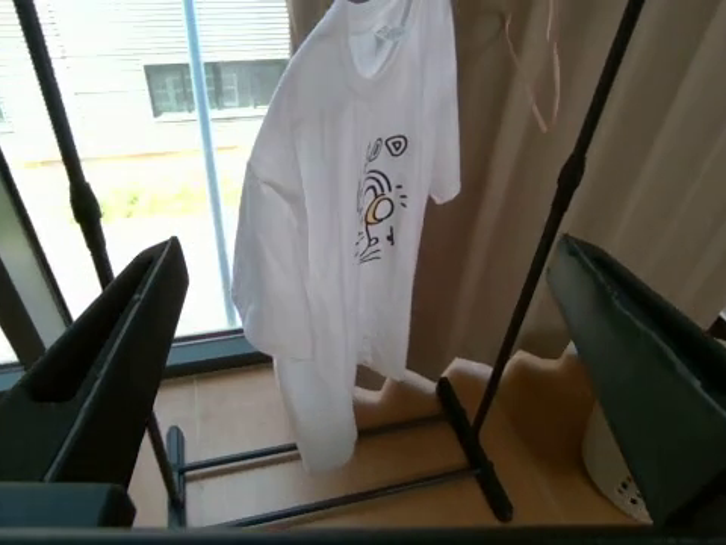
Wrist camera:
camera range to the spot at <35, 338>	1.13 metres
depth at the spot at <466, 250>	1.15 metres
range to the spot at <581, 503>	1.24 metres
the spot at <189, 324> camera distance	1.47 metres
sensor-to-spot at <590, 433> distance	1.24 metres
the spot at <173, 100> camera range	1.02 metres
